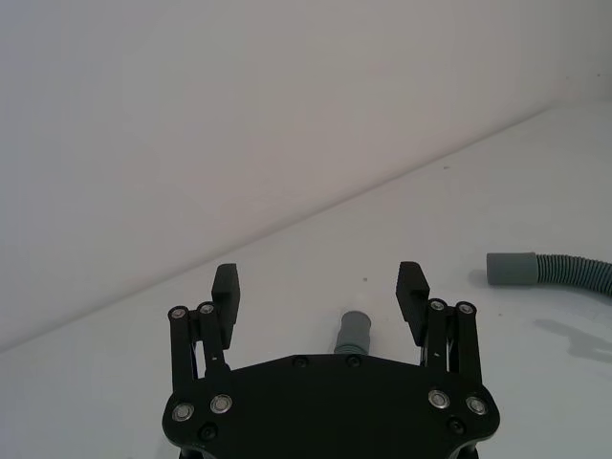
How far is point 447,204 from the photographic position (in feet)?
1.736

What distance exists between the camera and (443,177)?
597mm

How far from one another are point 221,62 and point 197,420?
1.220ft

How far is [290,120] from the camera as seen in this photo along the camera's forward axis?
0.458m

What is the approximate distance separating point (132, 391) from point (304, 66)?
1.271 ft

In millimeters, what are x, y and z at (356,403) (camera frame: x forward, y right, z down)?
(96, 13, 44)

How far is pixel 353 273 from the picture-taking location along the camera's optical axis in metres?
0.434

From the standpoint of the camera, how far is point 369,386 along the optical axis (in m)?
0.101

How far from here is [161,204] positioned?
1.341 feet

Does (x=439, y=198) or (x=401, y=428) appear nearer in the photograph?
(x=401, y=428)

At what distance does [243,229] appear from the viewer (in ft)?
1.579

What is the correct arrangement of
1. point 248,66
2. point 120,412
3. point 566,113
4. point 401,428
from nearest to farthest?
point 401,428 → point 120,412 → point 248,66 → point 566,113

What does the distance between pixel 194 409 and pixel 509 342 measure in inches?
11.75

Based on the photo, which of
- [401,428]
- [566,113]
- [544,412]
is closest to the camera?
[401,428]

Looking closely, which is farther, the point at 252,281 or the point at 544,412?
the point at 252,281

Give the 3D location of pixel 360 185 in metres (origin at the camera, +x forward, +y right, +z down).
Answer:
(0.569, 0.084, -0.069)

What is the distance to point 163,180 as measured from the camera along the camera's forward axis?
0.401 m

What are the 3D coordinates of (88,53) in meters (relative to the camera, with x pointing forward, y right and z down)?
(0.321, -0.187, -0.153)

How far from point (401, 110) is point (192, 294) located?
0.390m

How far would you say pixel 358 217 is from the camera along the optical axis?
1.757 feet

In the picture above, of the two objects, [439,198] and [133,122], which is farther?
[439,198]

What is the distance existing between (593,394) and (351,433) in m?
0.267

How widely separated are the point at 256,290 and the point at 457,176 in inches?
14.59
